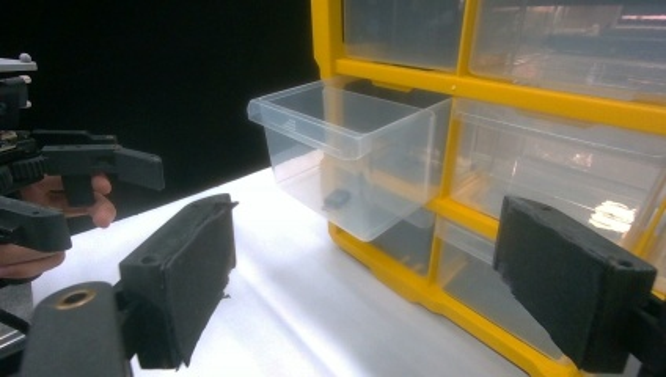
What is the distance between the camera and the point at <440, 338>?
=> 29.7 cm
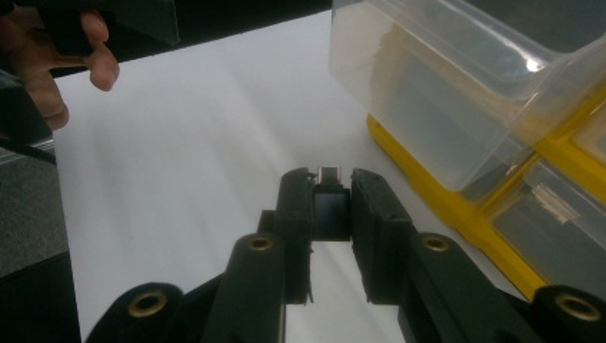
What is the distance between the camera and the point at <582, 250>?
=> 19.6 cm
